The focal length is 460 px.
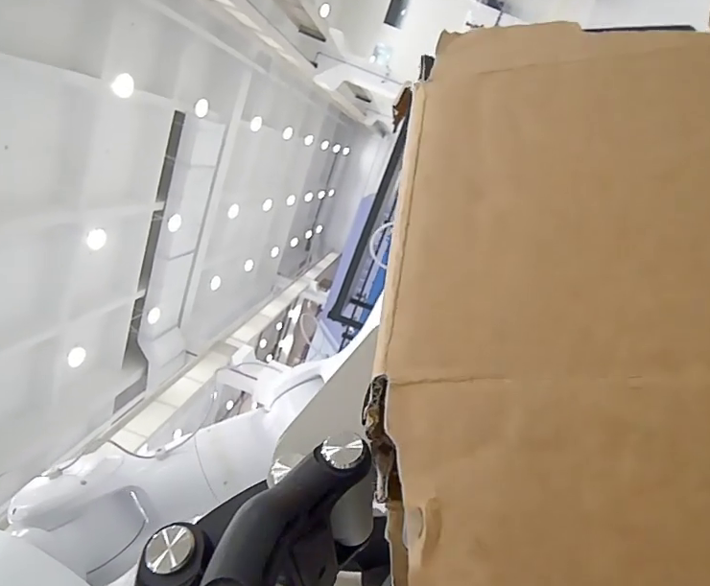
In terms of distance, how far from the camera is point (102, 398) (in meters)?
4.62

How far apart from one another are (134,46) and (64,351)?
251.3 centimetres

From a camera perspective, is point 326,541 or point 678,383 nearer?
point 678,383

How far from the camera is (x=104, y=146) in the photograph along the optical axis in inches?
148.81

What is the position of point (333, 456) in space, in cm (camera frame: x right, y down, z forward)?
(-0.5, 3.1, 8.5)

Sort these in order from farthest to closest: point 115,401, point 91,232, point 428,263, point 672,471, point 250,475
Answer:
point 115,401, point 91,232, point 250,475, point 428,263, point 672,471

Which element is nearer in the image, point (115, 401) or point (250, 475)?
point (250, 475)

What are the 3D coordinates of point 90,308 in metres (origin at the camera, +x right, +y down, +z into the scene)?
(-2.275, 0.147, 4.192)

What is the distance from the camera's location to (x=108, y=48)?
3.52 m

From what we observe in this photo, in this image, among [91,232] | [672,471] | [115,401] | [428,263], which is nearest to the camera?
[672,471]

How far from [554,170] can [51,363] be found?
468.9cm

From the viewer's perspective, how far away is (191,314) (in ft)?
17.98

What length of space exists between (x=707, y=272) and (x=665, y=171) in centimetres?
2.0

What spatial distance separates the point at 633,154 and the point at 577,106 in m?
0.02

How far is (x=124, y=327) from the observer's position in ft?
14.99

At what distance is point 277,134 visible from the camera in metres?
5.60

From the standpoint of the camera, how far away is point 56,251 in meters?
3.72

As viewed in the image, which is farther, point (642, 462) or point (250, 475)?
point (250, 475)

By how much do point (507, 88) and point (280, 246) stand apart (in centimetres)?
599.9

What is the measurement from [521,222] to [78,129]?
13.708 ft

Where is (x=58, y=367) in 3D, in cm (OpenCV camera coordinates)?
(-248.8, 63.8, 406.8)

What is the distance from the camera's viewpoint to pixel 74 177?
3.66 meters

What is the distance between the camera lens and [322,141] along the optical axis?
5827mm
